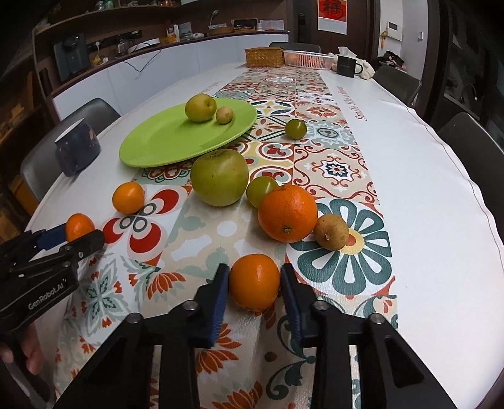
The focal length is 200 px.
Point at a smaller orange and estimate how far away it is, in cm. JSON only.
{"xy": [254, 281], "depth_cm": 10.3}
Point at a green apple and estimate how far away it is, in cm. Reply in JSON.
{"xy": [219, 176], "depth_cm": 14.2}
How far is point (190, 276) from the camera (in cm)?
13.4
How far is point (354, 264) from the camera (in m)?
0.131
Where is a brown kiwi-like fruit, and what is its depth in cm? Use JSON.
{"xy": [332, 232], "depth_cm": 12.5}
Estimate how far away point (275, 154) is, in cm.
21.9
